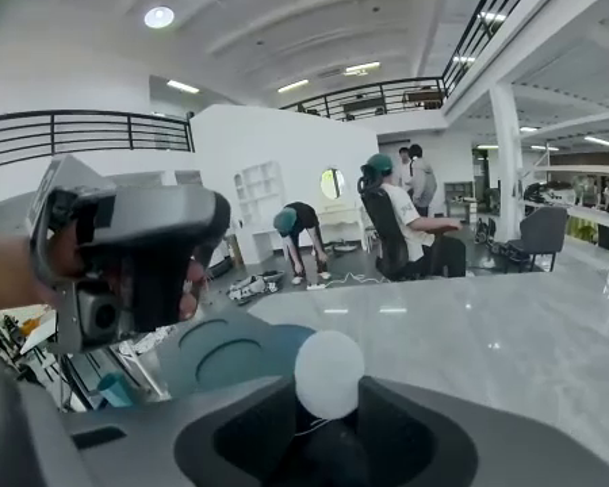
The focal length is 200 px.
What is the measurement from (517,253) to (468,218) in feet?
13.49

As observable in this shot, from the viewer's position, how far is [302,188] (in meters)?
4.15

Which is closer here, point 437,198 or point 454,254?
point 454,254

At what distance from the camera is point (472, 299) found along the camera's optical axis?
35.6 cm

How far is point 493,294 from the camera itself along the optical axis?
0.35 meters

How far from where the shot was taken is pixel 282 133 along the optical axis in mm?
3987

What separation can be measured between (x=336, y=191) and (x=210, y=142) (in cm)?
318.3

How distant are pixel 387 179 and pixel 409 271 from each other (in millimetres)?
751

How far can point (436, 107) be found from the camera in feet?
13.98

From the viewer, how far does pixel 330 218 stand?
151.52 inches

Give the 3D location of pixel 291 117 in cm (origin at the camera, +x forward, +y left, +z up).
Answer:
(386.8, 29.6, 252.0)

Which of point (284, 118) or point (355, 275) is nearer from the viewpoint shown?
point (355, 275)

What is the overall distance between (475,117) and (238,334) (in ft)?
19.98

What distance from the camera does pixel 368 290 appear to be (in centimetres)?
52.6

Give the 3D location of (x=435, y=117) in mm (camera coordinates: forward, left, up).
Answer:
(4093, -3025, 3220)

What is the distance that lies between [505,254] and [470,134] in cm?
485.4

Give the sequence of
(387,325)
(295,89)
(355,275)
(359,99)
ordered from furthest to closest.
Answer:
(295,89) > (359,99) > (355,275) > (387,325)

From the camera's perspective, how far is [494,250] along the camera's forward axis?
86.33 inches

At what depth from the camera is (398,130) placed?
446.0 cm

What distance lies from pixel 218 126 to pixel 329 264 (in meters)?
4.00

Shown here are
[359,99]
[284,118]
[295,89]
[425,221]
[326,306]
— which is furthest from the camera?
[295,89]

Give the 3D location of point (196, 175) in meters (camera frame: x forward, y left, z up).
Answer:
(5.450, 2.990, 1.950)

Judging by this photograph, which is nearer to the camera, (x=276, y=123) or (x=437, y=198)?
(x=276, y=123)
